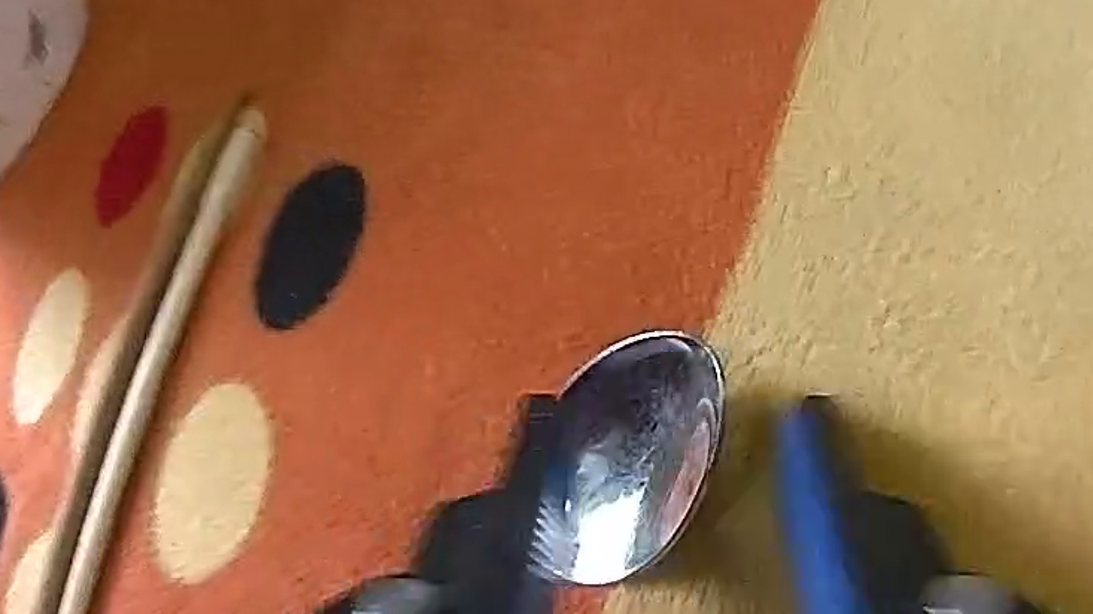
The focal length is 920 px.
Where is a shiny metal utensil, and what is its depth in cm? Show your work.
Position in the image: (644, 410)
Endpoints: (611, 583), (654, 332)
Size in pixels = sqrt((654 - 611)**2 + (583 - 332)**2) = 255 px
True size ~ 3.8 cm
Distance = focal length * true size / size in pixels = 920 * 3.8 / 255 = 13.7 cm
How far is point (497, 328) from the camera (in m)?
0.15
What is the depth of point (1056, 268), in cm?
12.7
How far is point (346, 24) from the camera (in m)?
0.21
